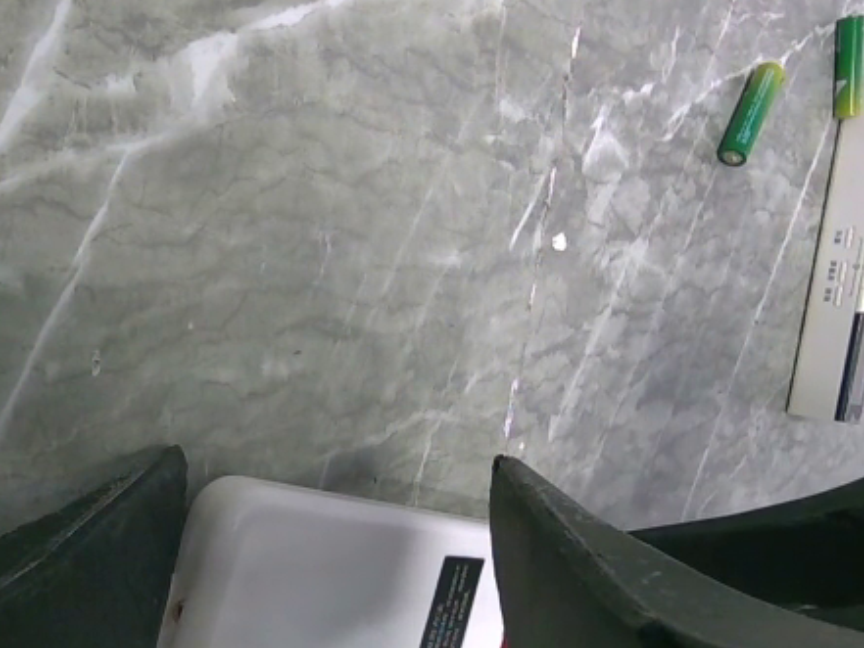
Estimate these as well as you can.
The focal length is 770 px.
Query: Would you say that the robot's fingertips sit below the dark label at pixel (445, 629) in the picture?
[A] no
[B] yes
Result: [A]
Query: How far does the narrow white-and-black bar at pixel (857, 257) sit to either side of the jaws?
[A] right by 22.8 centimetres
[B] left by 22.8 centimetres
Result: [A]
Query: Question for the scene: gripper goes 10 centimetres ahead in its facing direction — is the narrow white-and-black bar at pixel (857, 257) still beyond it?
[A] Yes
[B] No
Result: [A]
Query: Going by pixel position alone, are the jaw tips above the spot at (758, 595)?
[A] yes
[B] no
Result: [A]
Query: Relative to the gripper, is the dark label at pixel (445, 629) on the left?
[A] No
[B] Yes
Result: [A]
